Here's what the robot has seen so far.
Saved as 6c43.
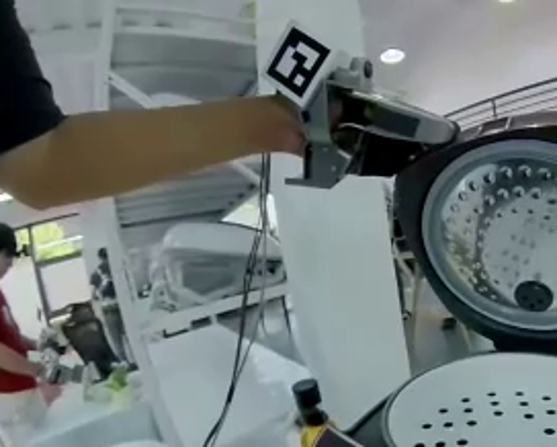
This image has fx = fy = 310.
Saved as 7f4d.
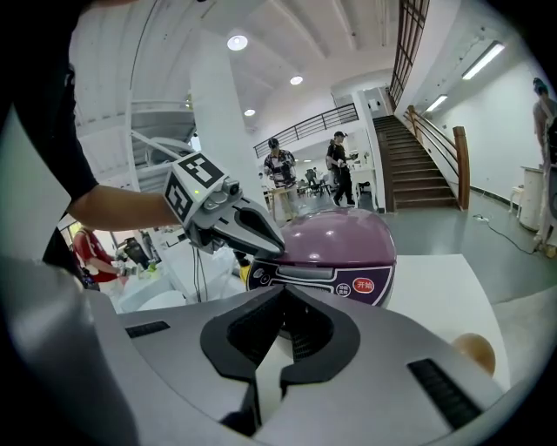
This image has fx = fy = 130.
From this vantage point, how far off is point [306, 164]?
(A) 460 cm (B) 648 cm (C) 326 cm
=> (B) 648 cm
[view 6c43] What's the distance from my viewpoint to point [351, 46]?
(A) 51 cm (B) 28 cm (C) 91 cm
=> (C) 91 cm
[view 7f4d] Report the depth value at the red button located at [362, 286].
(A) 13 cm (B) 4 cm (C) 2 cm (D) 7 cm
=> (A) 13 cm
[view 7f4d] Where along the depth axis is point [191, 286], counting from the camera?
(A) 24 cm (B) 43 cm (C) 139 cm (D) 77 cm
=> (D) 77 cm
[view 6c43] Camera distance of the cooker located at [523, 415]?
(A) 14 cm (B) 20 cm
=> (B) 20 cm
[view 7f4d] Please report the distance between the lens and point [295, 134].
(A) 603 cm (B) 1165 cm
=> (A) 603 cm
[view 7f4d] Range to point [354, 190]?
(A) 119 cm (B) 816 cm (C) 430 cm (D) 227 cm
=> (D) 227 cm
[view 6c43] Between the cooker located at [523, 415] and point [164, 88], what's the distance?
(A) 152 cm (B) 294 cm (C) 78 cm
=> (A) 152 cm
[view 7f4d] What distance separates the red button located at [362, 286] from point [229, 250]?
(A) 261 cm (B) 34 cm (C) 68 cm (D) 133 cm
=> (D) 133 cm
